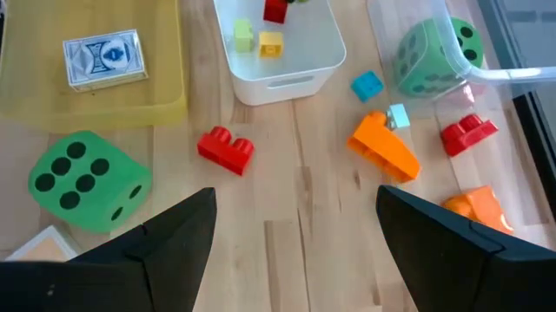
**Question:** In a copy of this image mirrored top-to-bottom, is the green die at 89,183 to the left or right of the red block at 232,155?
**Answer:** Left.

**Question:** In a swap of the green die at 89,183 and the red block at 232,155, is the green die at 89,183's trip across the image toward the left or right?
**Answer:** Right.

